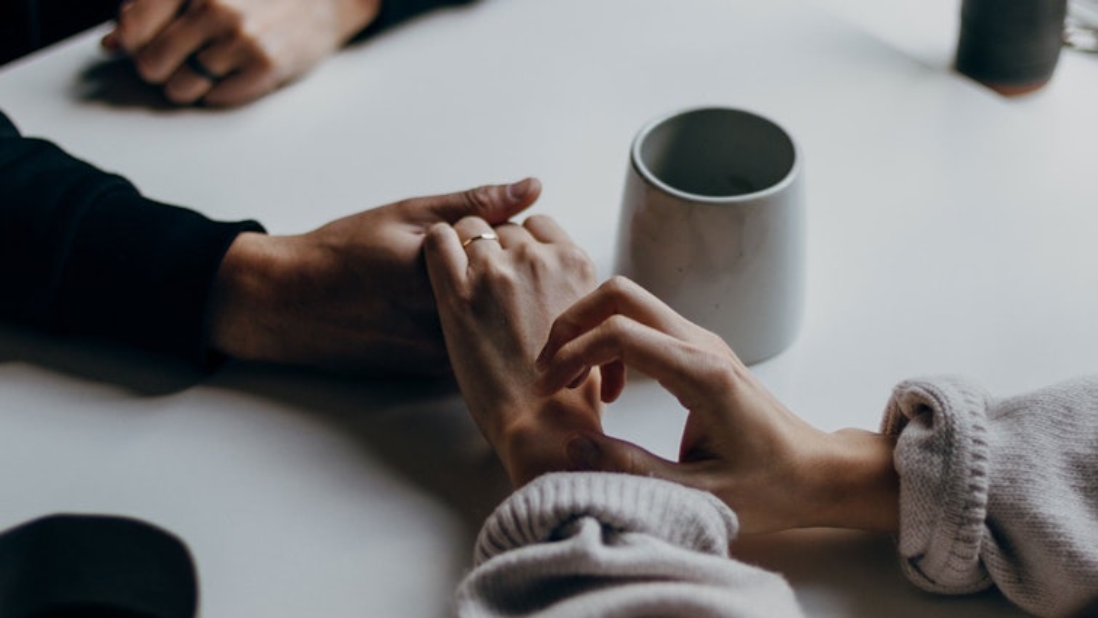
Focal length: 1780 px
Please determine how far apart the knitted cuff at (612,511) and the ceramic mug at (717,224) are. Give it in metres. Return JSON.
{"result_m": 0.162}

Can you tell how far the spot at pixel (531,515) is from the camera? Give it in metres. Return JSON.
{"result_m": 0.724}

So is the ceramic mug at (717,224) further from the camera than 1 metre, would you say? Return JSON.
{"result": false}

What's the extra depth of the spot at pixel (871,358) beyond the knitted cuff at (612,511)? Give it in metres. Return JSON.
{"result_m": 0.146}

Need to know the nearer one: the spot at pixel (313,314) or the spot at pixel (1050,435). Return JSON.
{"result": "spot at pixel (1050,435)"}

